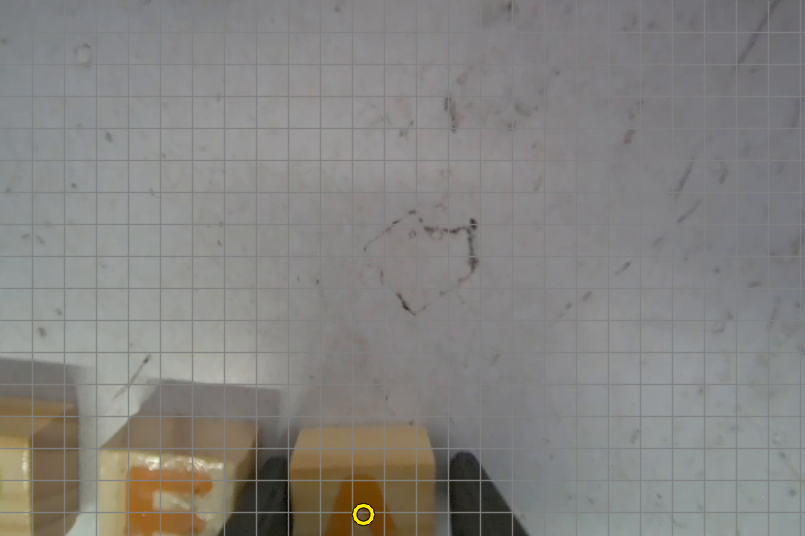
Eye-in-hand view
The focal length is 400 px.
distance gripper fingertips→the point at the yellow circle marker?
It's 1.1 centimeters.

